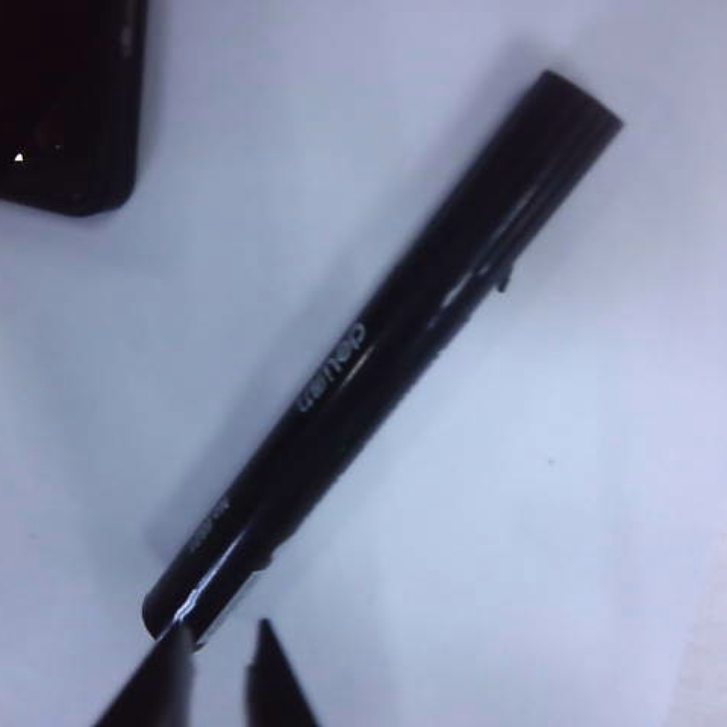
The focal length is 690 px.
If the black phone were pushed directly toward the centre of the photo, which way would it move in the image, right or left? right
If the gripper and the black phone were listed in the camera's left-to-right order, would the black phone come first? yes
